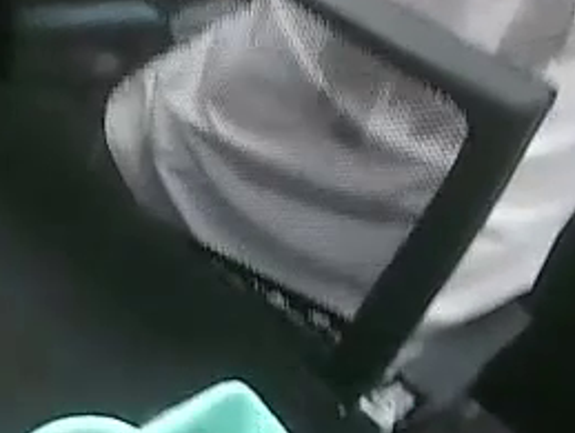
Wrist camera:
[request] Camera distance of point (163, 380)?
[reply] Somewhere near 48.1 cm.
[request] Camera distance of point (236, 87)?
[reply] Somewhere near 65.3 cm.
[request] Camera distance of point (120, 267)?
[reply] Somewhere near 53.3 cm.
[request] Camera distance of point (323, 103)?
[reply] Somewhere near 62.7 cm.
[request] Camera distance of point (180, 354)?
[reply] Somewhere near 50.1 cm.
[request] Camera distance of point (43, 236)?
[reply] Somewhere near 52.5 cm.
